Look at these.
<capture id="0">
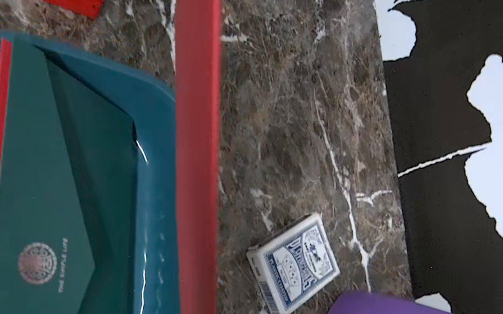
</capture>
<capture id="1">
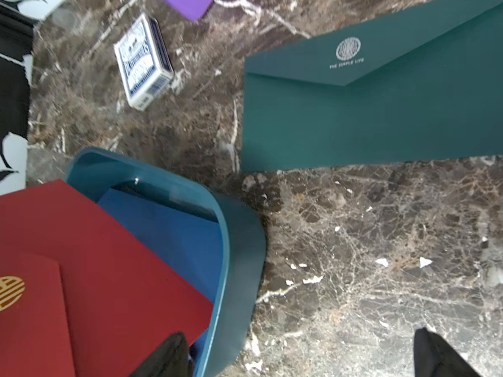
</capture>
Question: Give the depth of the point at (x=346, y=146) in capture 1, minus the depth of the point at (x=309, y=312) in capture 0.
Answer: -6.6 inches.

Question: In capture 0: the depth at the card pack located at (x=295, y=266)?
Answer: 14.3 inches.

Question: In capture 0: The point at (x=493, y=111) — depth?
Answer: 19.2 inches.

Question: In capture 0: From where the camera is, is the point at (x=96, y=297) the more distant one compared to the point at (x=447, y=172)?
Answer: No.

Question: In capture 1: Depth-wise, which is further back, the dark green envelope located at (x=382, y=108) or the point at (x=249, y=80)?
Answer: The point at (x=249, y=80).

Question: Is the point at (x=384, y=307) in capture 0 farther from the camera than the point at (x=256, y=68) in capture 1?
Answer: Yes.

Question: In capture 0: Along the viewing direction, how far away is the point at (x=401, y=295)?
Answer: 19.1 inches.

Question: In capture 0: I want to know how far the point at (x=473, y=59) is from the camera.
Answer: 20.1 inches.

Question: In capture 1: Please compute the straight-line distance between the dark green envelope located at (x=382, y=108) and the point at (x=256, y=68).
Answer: 5.3 inches.

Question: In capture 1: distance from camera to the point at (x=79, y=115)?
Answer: 19.3 inches.

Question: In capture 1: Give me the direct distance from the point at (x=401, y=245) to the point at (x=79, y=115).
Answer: 19.5 inches.

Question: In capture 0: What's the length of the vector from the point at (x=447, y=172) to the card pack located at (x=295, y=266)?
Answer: 10.4 inches.

